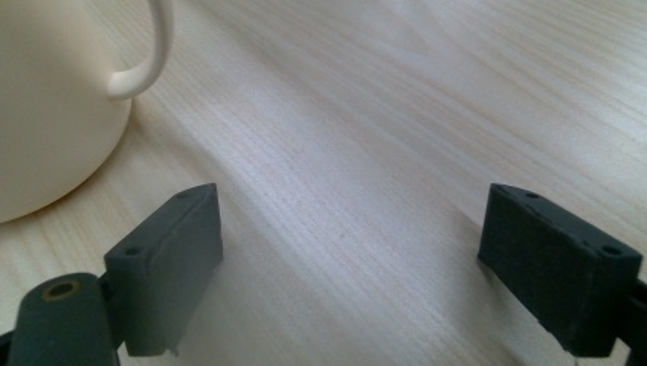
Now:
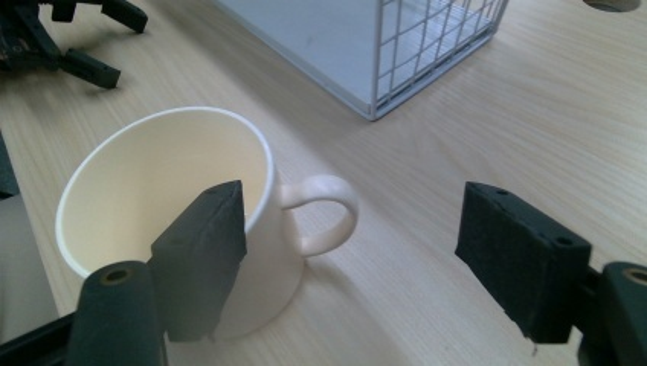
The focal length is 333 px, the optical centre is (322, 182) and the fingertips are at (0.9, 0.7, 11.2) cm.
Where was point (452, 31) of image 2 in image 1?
out of view
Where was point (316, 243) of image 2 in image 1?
[133, 79]
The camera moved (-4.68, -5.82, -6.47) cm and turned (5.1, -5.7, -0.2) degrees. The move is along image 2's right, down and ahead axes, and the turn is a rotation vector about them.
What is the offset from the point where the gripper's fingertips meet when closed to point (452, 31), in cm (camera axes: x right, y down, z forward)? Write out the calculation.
In image 1: out of view, so can't triangulate
Depth by eye: about 28.8 cm
Right of the camera: about 11.3 cm
Down from the camera: about -13.2 cm
From the fingertips = (right, down, depth) - fingertips = (11.3, -13.2, 28.8) - (0.9, 0.7, 11.2) = (10.4, -13.9, 17.6) cm
Between the fingers? no
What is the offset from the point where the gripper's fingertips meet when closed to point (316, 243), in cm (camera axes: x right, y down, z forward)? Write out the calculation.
In image 1: (133, 79)
Lens distortion: small
With the camera's turn undone = (133, 79) rotated by (-5.1, 5.7, 0.2) degrees = (178, 114)
Shift in x = 178 - 316 = -138 px
Pixels from centre = 178 - 322 = -144 px
Depth = (focal length * move right - pixels from centre * move ahead) / shift = (333 * (-4.68) - (-144) * (-6.47)) / (-138) = (-1558.44 - 931.68) / (-138) = -2490.12 / (-138) = 18.0 cm
Right of the camera = (x - centre x) * depth / focal length = (316 - 322) * 18.0 / 333 = -0.3 cm
Down from the camera = (y - centre y) * depth / focal length = (243 - 182) * 18.0 / 333 = 3.3 cm
From the fingertips = (right, down, depth) - fingertips = (-0.3, 3.3, 18.0) - (0.9, 0.7, 11.2) = (-1.2, 2.6, 6.8) cm
Between the fingers? no
